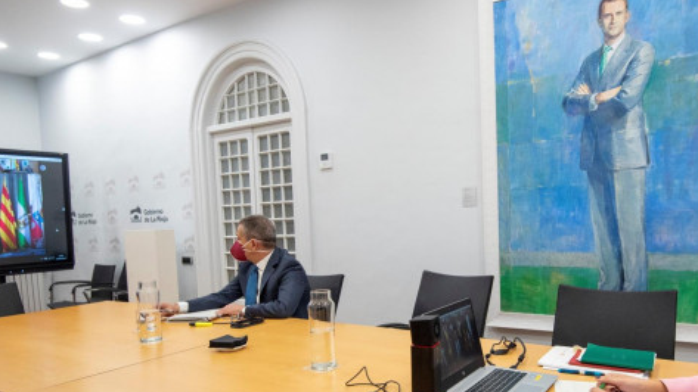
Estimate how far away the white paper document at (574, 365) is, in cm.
183.8
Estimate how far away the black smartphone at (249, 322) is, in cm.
262.5
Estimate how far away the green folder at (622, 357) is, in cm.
174.8
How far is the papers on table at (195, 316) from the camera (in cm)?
283.8
